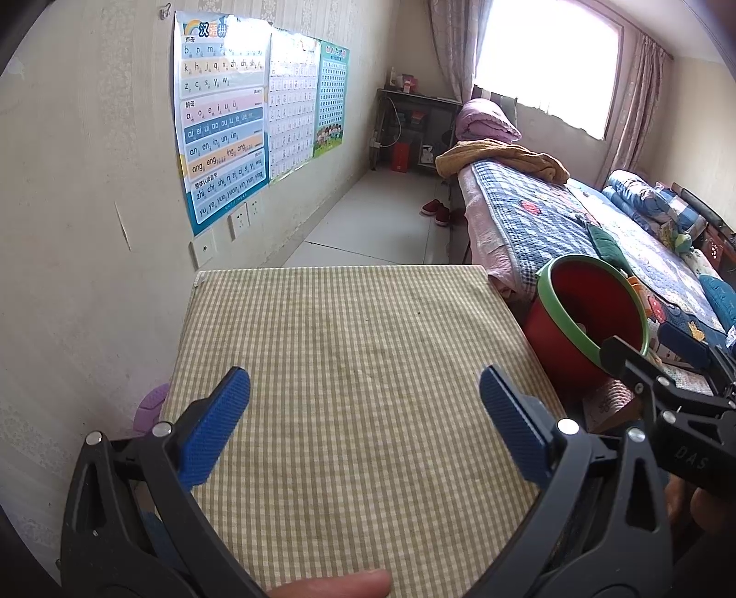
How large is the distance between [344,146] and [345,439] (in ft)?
5.53

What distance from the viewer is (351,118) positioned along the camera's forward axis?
1536mm

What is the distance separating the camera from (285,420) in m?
0.29

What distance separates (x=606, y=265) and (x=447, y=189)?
1.93 meters

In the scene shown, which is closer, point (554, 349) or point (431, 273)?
point (554, 349)

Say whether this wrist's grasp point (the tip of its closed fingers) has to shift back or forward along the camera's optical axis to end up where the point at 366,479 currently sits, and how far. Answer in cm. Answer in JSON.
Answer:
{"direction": "forward", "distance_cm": 12.1}

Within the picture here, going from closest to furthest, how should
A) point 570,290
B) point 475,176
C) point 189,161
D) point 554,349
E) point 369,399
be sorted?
point 369,399 < point 554,349 < point 570,290 < point 189,161 < point 475,176

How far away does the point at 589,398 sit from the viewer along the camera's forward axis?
0.40 metres

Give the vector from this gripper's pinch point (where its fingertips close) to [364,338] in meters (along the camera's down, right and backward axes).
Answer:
(0.036, -0.002, -0.268)

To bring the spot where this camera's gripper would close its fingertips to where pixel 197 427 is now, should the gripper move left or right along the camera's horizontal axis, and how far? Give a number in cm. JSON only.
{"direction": "left", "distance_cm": 5.2}

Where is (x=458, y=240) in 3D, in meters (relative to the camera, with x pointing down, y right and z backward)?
(-0.214, 0.413, -1.209)

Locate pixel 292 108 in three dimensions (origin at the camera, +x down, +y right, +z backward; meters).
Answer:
(-0.688, -0.282, -0.900)

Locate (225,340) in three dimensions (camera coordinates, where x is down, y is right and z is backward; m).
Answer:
(0.073, -0.200, -0.363)

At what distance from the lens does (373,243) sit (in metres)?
1.42

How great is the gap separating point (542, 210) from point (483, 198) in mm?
217

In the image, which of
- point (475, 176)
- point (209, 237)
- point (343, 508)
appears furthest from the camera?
point (475, 176)

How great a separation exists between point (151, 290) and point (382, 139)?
7.377 feet

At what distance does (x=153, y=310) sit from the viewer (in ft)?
1.80

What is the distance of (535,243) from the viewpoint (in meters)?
0.58

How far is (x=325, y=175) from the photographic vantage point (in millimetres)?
1455

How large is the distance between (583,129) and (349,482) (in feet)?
10.55

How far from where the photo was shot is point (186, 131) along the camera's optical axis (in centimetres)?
49.1

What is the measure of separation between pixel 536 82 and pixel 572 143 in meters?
0.70

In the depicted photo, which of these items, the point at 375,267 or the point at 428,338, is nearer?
the point at 428,338

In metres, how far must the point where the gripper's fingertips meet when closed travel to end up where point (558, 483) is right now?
0.10

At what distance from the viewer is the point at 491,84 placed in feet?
6.23

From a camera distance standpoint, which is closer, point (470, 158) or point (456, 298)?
point (456, 298)
